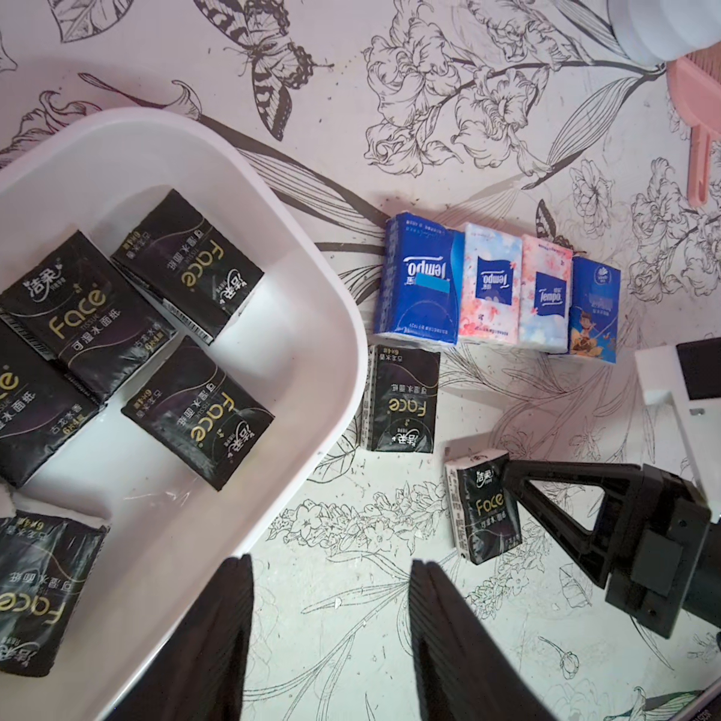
Query: Measured from the camera, what are the coordinates of the blue packet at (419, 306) along x right, y down, z forward? Please use inches.
Result: (2.1, -1.1, 9.9)
